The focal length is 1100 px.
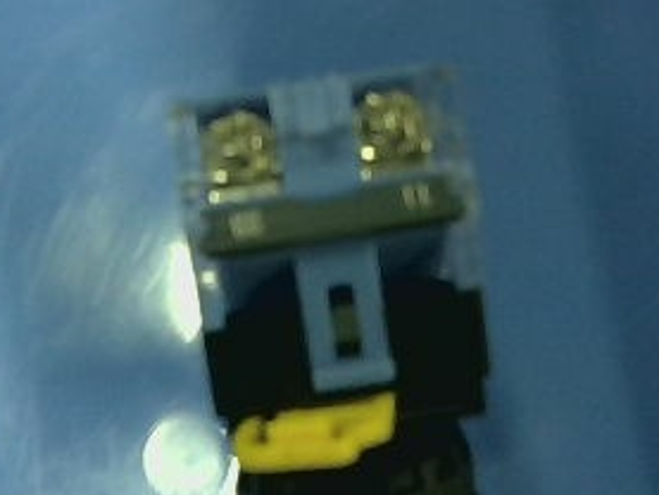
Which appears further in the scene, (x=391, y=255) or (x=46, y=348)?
(x=46, y=348)

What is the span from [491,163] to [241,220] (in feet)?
0.301

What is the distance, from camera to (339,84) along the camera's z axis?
12.3 cm

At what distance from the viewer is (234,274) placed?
11.9 centimetres

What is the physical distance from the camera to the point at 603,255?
0.202 metres

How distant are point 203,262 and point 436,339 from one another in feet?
0.090

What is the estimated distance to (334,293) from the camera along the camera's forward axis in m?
0.119

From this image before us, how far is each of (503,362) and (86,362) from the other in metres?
0.076

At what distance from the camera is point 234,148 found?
0.400 ft

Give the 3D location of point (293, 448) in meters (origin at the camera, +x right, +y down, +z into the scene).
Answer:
(-0.004, 0.021, 0.118)

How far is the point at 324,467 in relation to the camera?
12.2cm

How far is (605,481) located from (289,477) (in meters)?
0.102

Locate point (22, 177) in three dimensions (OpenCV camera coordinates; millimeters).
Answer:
(-55, -13, 197)

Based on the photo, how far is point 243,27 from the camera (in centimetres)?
19.5

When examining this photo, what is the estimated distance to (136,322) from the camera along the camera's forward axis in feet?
0.659

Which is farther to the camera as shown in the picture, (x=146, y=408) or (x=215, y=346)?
(x=146, y=408)

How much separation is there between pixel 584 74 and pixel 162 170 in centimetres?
7.7

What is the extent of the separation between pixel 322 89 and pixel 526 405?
0.102 m

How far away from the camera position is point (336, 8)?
19.5 cm

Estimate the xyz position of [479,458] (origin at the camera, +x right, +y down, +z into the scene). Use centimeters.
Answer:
(2.8, 3.9, 20.7)
